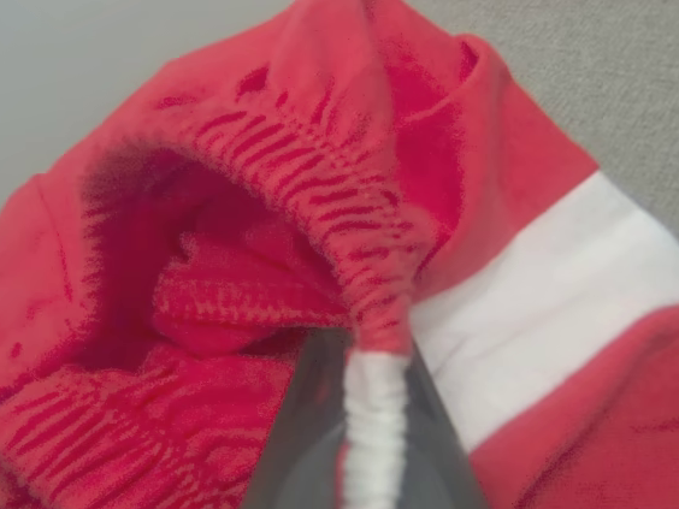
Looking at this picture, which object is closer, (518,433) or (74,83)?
(518,433)

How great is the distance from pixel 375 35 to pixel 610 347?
0.230ft

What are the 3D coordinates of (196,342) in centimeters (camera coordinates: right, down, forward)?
(-2.5, 1.5, 10.4)

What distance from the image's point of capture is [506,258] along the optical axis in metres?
0.11

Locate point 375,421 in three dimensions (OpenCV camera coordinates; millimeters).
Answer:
(4, 20, 70)

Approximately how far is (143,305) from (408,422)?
0.06 meters

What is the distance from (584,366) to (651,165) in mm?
118

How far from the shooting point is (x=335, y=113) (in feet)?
0.30

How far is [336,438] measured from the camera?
6.9 centimetres

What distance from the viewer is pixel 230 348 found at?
0.340ft

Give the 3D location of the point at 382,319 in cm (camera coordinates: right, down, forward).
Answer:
(0.6, 0.8, 7.7)

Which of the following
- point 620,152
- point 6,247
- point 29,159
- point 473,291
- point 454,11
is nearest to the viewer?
point 473,291

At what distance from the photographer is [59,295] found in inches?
4.07

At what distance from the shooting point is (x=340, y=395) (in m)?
0.07

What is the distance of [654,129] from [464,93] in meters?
0.11

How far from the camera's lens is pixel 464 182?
4.24 inches

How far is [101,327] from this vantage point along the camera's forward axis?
9.7 centimetres

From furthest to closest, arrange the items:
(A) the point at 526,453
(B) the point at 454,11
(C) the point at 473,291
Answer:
(B) the point at 454,11
(C) the point at 473,291
(A) the point at 526,453

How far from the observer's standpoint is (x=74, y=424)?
0.09 m

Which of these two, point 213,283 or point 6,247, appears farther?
point 6,247

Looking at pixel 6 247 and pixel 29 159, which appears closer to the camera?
pixel 6 247

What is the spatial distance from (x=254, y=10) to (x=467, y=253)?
0.67 metres

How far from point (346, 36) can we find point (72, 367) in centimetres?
7.1
